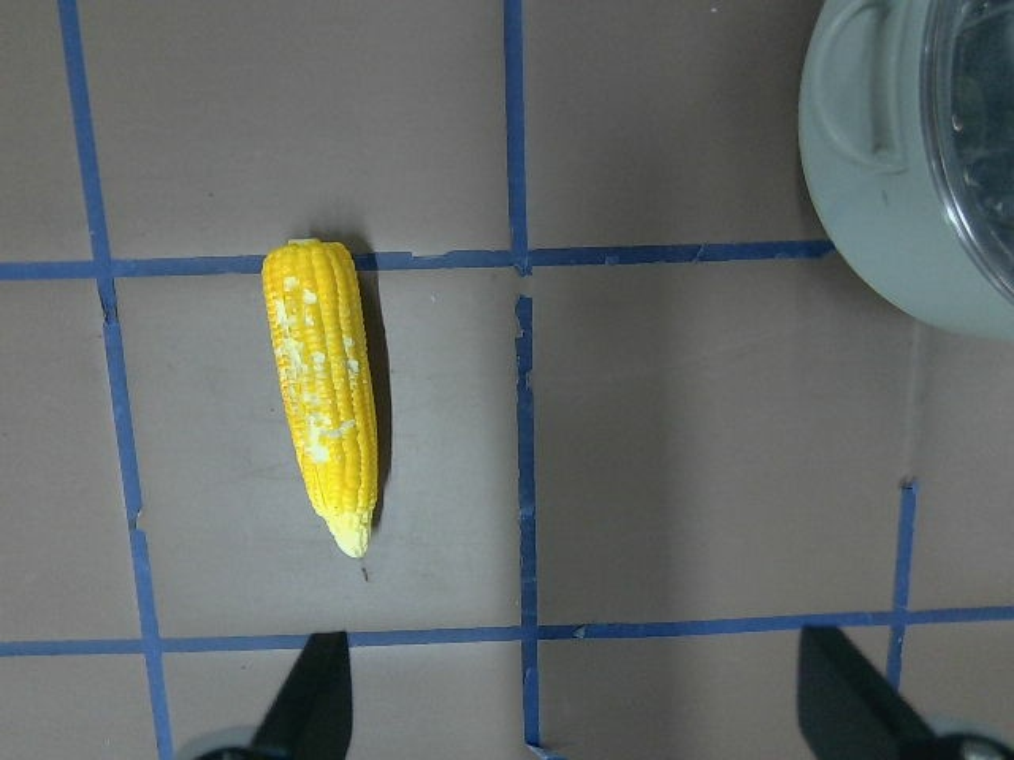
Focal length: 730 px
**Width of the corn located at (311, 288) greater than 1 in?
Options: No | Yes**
Yes

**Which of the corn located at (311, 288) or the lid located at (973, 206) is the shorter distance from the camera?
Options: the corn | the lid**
the lid

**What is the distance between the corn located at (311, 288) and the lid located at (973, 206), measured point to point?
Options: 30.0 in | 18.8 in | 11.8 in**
11.8 in

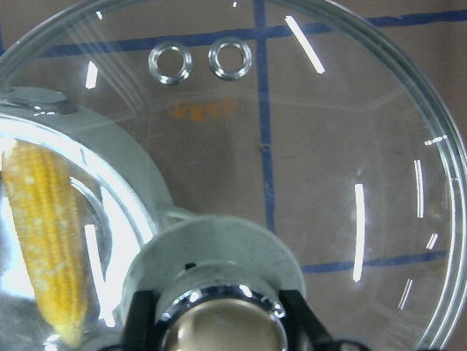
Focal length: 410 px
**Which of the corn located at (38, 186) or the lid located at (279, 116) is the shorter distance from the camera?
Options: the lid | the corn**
the corn

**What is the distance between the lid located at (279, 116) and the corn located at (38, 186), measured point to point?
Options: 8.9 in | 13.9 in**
8.9 in

